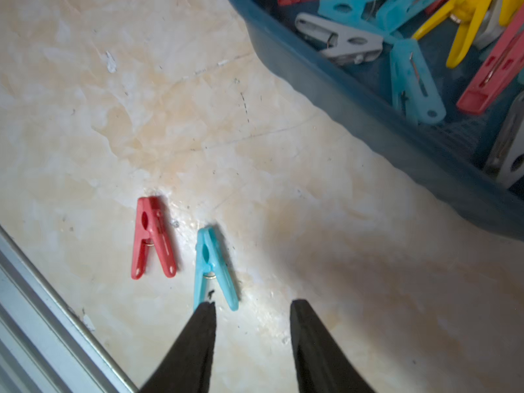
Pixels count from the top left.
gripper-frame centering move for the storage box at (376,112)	4.7 cm right, 7.6 cm up
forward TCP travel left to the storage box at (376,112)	2.5 cm
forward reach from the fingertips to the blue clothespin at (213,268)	4.9 cm
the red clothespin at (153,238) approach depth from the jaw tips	6.1 cm
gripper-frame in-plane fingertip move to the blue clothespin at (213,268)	2.5 cm left, 2.0 cm down
